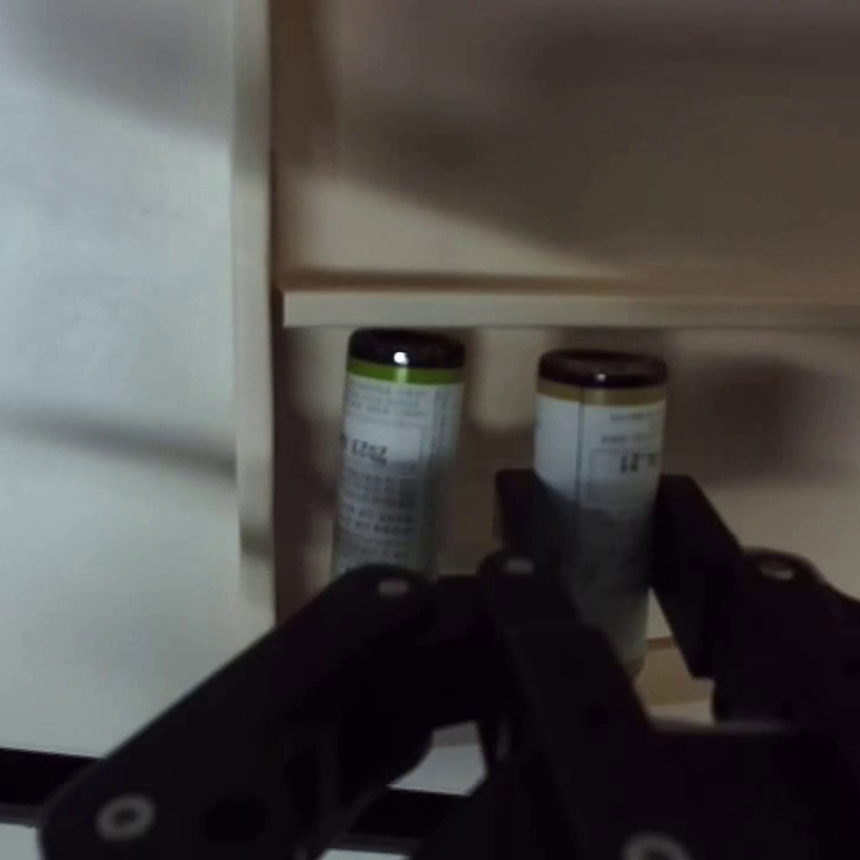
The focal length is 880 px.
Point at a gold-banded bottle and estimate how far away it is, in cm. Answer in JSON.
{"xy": [602, 477], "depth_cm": 15.1}
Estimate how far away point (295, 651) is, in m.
0.10
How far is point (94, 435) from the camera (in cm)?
17.7
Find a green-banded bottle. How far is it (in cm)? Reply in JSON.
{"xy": [395, 467], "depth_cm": 16.3}
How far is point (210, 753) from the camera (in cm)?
8.8
